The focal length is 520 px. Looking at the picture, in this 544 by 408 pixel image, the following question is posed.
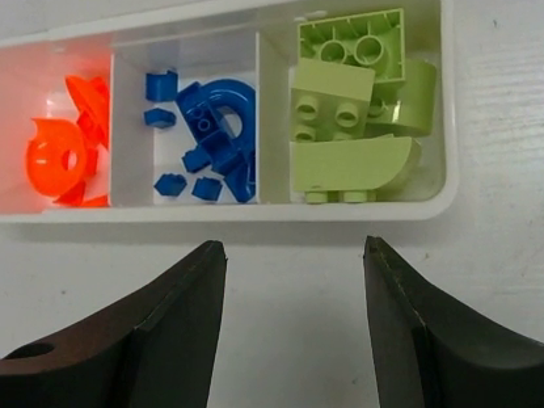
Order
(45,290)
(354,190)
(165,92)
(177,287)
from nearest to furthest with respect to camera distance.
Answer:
(177,287), (354,190), (165,92), (45,290)

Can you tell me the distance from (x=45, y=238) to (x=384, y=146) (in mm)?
251

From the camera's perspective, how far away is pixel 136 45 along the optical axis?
0.267 metres

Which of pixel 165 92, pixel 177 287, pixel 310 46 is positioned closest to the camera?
pixel 177 287

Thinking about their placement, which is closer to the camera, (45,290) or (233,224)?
(233,224)

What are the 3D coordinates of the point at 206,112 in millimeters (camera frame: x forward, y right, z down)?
(272, -34, -48)

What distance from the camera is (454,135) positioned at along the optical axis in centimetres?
18.4

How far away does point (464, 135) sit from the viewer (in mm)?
242

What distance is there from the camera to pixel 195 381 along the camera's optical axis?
115mm

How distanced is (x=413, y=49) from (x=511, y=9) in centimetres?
5.0

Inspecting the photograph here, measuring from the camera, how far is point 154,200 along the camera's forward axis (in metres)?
0.308

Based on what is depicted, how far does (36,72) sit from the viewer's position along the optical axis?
31.8 cm

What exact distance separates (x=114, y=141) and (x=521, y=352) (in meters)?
0.246

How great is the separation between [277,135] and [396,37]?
2.92 inches

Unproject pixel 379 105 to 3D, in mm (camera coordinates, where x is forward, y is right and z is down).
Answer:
(230, 49, -44)

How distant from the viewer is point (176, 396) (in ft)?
0.326

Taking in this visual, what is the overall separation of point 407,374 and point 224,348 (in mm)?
218

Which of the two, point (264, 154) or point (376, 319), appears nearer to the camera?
point (376, 319)

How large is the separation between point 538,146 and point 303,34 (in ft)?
0.390

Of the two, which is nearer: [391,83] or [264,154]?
[391,83]

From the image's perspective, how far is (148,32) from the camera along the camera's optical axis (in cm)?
25.3

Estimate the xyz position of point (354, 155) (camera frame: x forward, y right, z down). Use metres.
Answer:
(0.193, 0.031, -0.018)

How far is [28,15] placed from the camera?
36.3 cm
